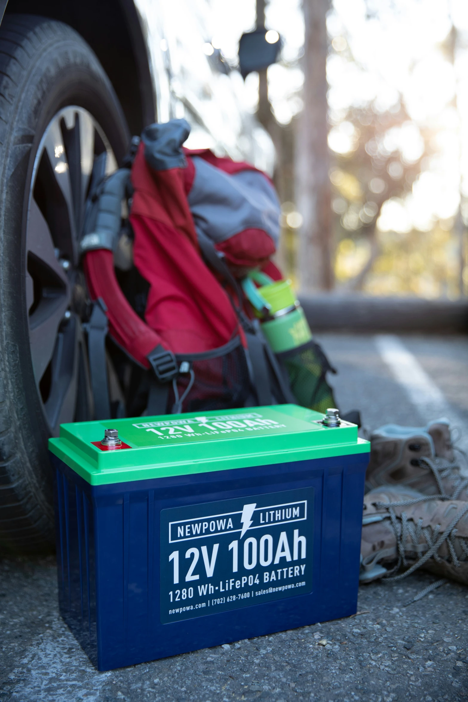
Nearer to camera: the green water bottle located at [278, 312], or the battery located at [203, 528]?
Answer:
the battery
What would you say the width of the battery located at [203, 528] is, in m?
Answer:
~0.36 m
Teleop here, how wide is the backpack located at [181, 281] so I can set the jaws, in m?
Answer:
~0.29 m
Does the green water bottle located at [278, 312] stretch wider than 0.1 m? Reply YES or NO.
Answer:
NO
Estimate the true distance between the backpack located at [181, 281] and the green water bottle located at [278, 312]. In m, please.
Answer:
~0.18 m
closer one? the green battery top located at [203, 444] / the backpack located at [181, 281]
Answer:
the green battery top
